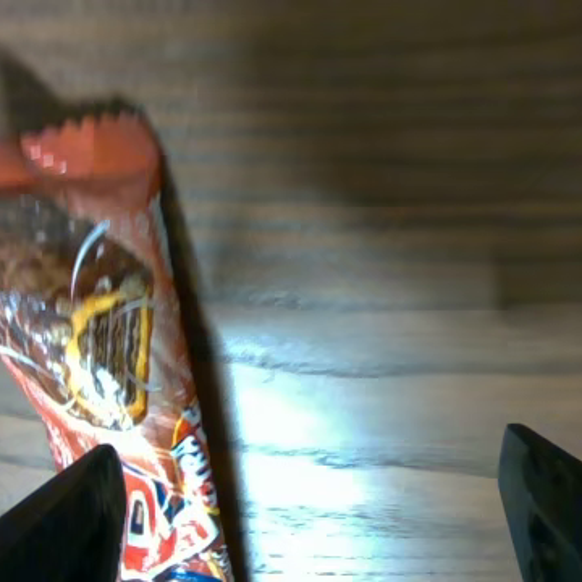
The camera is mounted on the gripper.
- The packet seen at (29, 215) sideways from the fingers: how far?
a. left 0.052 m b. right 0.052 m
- a.
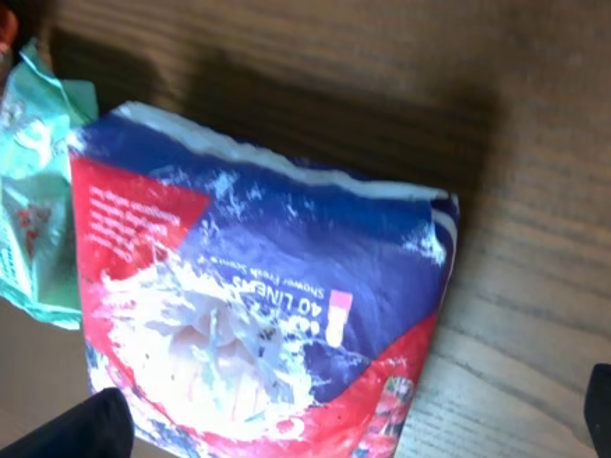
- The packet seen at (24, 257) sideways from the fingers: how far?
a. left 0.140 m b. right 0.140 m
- a.
